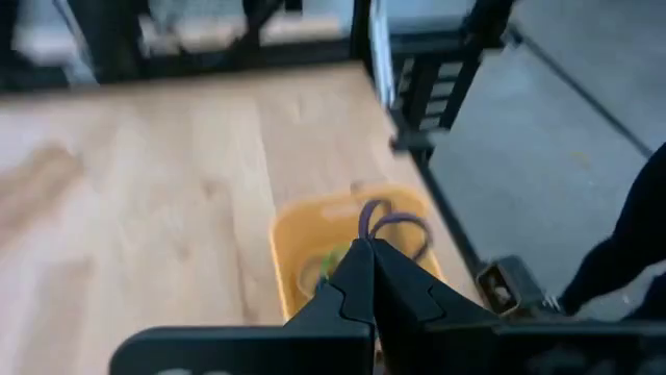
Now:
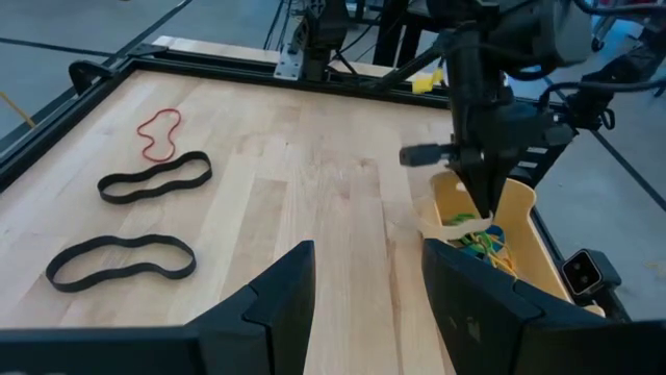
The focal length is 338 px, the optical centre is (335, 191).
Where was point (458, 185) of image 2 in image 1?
[324, 211]
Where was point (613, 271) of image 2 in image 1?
[530, 283]
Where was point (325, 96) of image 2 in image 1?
[154, 91]
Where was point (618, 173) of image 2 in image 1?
[537, 64]
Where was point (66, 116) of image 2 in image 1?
out of view
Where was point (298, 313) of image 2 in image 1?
on the gripper
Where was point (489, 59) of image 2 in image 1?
moved
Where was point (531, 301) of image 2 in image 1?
on the gripper
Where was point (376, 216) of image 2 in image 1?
[229, 274]
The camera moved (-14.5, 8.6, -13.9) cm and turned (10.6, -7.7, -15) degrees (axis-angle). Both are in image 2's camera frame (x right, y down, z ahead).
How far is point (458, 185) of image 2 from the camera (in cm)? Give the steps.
Match in image 1: (324, 211)
Lens distortion: small
With the camera's turn undone = (324, 211) rotated by (-10.6, 7.7, 15) degrees = (356, 277)
Shift in x = 356 − 458 = -102 px
Pixels from centre = 356 − 335 = 21 px
Depth = (focal length × move right − pixels from centre × move ahead) ÷ shift = (338 × (-14.5) − 21 × (-13.9)) ÷ (-102) = (-4901 − (-291.9)) ÷ (-102) = -4609.1 ÷ (-102) = 45.2 cm
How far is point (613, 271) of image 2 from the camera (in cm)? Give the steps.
Match in image 1: (530, 283)
Lens distortion: small
With the camera's turn undone = (530, 283) rotated by (-10.6, 7.7, 15) degrees = (571, 432)
Shift in y = 432 − 271 = 161 px
Pixels from centre = 432 − 191 = 241 px
Depth = (focal length × move down − pixels from centre × move ahead) ÷ shift = (338 × 8.6 − 241 × (-13.9)) ÷ 161 = (2906.8 − (-3349.9)) ÷ 161 = 6256.7 ÷ 161 = 38.9 cm
